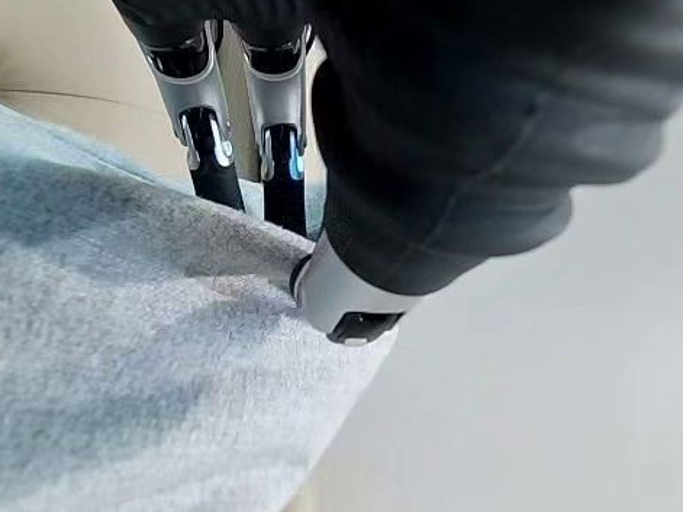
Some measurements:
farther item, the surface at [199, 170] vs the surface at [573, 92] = The surface at [199, 170].
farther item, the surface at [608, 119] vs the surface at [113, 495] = The surface at [113, 495].
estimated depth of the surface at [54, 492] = 96 mm.
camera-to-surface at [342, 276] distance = 95 mm.
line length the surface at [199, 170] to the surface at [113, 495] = 97 mm.
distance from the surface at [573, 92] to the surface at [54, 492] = 121 mm.
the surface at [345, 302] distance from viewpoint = 102 mm.
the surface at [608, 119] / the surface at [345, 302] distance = 62 mm.
